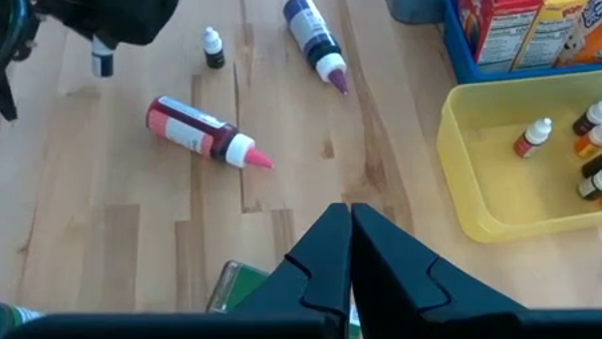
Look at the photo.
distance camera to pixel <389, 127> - 413 mm.
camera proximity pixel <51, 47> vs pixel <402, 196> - Pixel <402, 196>.
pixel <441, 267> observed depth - 70 mm.
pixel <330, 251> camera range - 78 mm.
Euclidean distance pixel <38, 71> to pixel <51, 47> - 32 mm.
